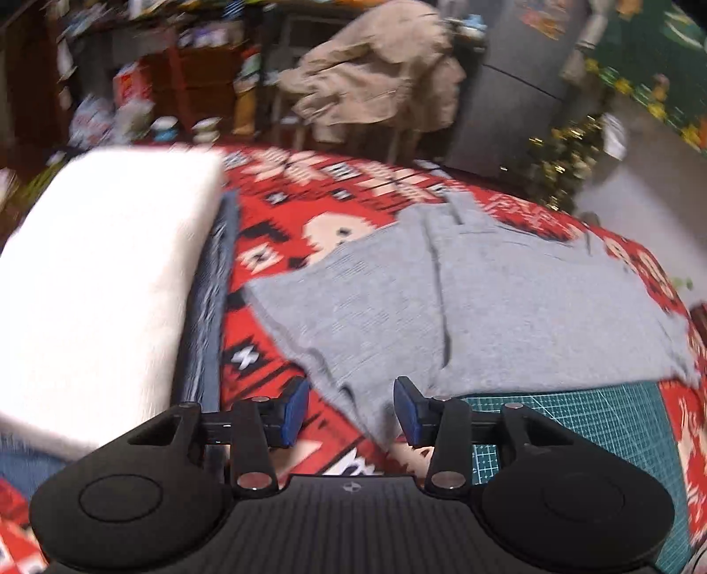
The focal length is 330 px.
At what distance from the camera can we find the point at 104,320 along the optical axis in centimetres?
10.9

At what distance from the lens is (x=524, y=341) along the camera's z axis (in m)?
0.239

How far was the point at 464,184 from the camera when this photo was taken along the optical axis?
40.6cm

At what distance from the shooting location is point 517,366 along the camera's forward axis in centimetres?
22.1

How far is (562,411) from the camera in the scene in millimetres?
207

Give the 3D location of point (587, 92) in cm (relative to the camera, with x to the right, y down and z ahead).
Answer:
(107.5, -98.8, 95.5)

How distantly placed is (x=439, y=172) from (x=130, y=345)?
161.8 centimetres

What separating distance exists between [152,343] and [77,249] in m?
0.074

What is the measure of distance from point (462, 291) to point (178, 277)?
21.1 centimetres

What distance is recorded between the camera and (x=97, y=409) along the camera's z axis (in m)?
0.089

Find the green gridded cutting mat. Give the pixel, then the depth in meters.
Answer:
(575, 411), 0.209 meters

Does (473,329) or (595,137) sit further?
(595,137)

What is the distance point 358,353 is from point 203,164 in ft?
0.532

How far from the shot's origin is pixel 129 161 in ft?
0.553

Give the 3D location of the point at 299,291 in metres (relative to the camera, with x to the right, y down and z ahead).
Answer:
(-0.036, -0.012, 0.225)

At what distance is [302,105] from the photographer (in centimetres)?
76.3

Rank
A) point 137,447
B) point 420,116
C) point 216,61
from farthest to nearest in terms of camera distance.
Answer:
point 216,61, point 420,116, point 137,447

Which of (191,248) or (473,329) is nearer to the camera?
(191,248)

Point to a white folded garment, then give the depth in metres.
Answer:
(102, 274), 0.120 metres
